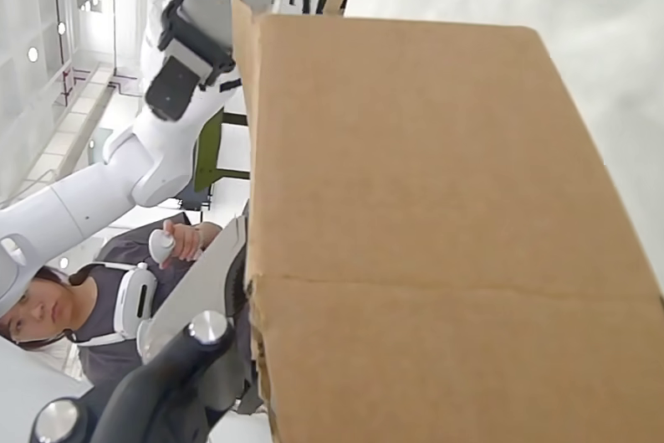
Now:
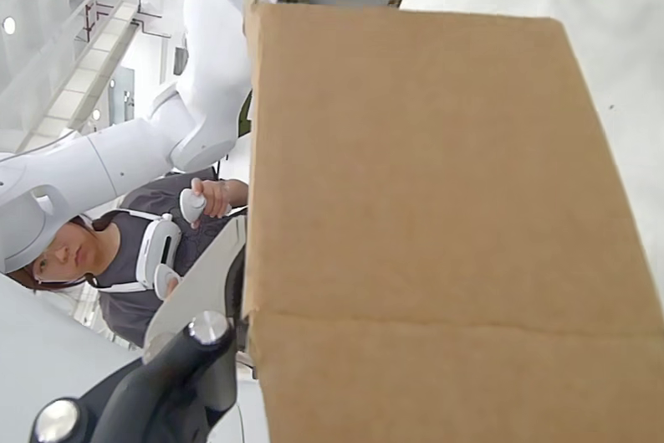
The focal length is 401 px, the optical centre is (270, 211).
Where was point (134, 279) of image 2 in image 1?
[112, 330]
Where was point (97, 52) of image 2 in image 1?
[75, 115]
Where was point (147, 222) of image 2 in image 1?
[123, 272]
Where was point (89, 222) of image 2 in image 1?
[64, 278]
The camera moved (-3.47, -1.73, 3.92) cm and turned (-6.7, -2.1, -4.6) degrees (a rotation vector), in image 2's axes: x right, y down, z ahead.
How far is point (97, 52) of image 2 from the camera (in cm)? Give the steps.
In image 1: (75, 115)
Lens distortion: small
With the camera's turn undone = (75, 115) rotated by (6.7, 2.1, 4.6) degrees = (96, 51)
Parallax in x = 96 - 97 = -1 px, too small to triangulate
Depth by eye ≈ 640.9 cm
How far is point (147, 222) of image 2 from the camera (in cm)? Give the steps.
In image 1: (123, 272)
Lens distortion: small
With the camera's turn undone = (123, 272) rotated by (6.7, 2.1, 4.6) degrees = (138, 213)
Parallax in x = 138 - 147 = -9 px, too small to triangulate
Depth by eye ≈ 92.4 cm
